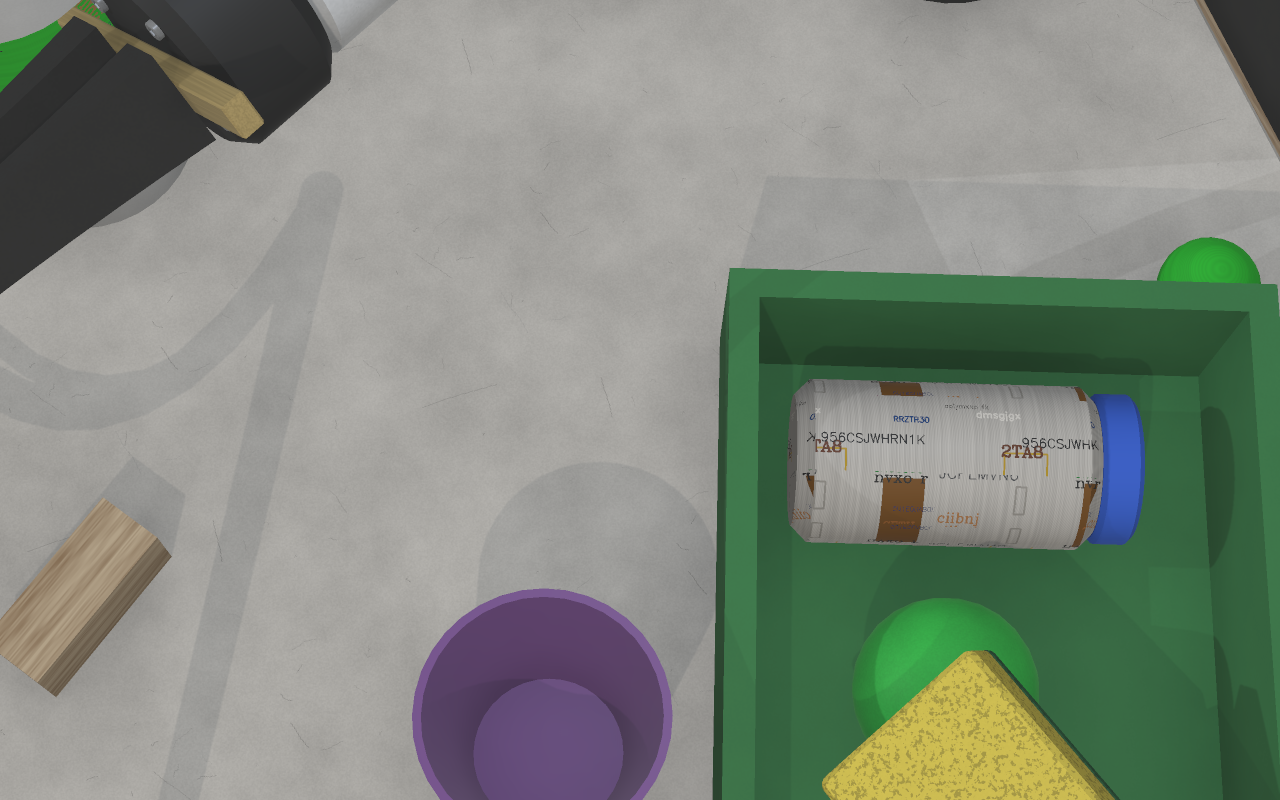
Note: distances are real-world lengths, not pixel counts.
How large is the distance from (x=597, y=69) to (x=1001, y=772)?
34.8 centimetres

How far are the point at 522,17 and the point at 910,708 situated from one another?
0.349 meters

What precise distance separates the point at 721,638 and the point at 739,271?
0.438 ft

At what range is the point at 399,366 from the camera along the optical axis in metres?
0.856

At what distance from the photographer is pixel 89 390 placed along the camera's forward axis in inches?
33.52

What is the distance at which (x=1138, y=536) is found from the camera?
835 mm

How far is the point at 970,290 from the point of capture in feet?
2.590

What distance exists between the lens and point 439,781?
72.6 centimetres

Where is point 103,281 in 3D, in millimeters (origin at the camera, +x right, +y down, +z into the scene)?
(-214, -47, 866)

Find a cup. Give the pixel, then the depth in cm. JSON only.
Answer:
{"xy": [542, 703], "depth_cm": 81.0}

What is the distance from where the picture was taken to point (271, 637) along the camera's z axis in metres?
0.821

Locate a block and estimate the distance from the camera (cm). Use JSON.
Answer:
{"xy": [80, 596], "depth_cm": 79.6}

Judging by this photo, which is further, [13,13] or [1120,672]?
[1120,672]

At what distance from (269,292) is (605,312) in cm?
13.4

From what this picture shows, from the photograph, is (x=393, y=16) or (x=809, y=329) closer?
(x=809, y=329)

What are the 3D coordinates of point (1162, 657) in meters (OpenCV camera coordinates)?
(0.198, 0.097, 0.820)

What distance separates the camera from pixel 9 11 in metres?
0.711

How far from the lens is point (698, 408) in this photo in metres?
0.853

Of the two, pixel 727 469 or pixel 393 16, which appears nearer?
pixel 727 469
